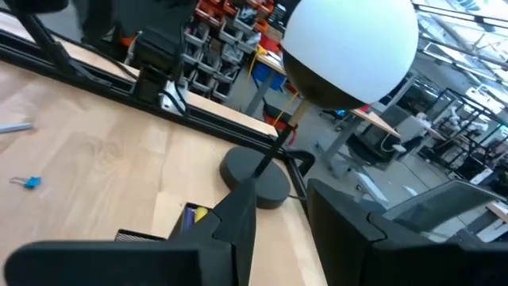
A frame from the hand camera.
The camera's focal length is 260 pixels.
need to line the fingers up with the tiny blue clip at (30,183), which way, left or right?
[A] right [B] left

B

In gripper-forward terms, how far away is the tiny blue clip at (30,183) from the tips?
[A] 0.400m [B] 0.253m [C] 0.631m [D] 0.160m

D

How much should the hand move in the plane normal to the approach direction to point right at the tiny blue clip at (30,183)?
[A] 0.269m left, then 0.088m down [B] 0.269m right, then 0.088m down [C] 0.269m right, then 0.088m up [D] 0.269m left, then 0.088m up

A

